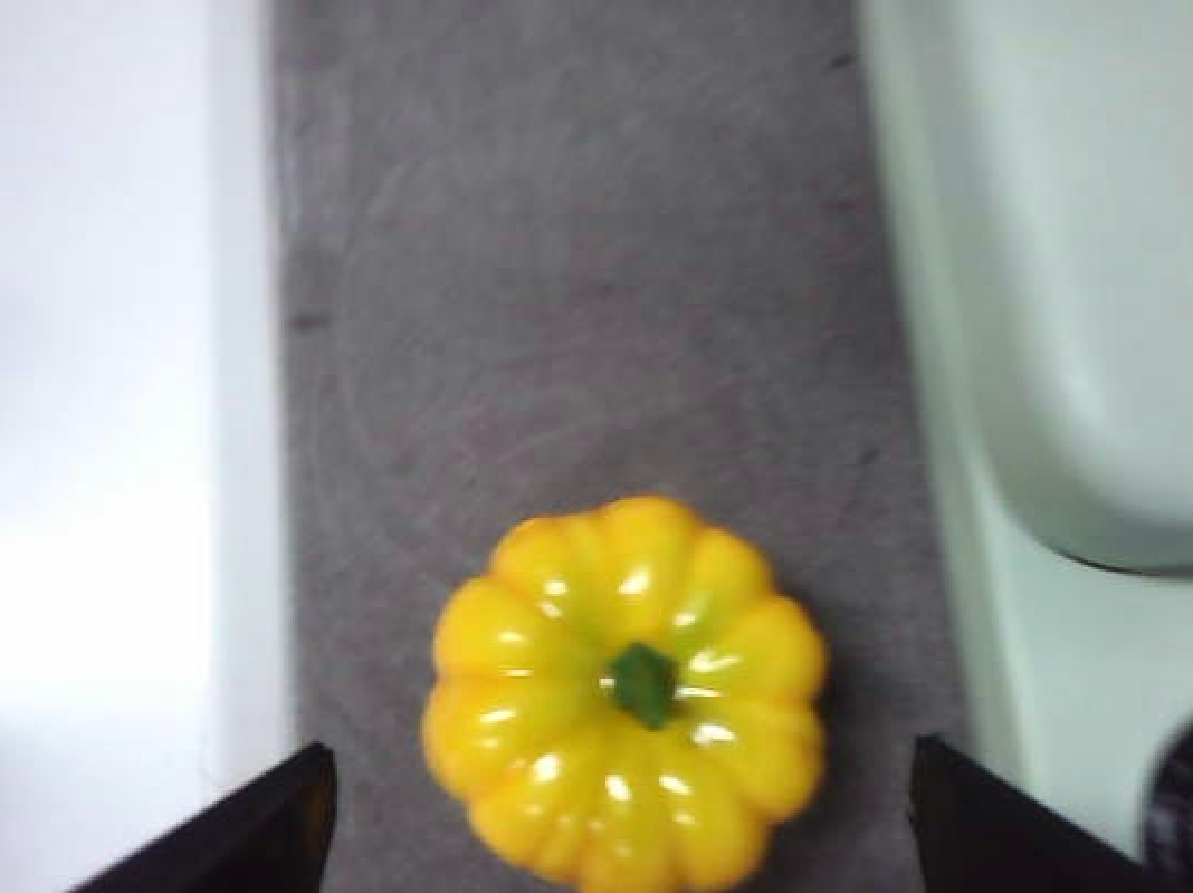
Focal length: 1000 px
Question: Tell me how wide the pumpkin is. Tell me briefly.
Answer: 7.8 cm wide.

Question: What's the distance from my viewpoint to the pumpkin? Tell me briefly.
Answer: The camera is 17.9 cm from the pumpkin.

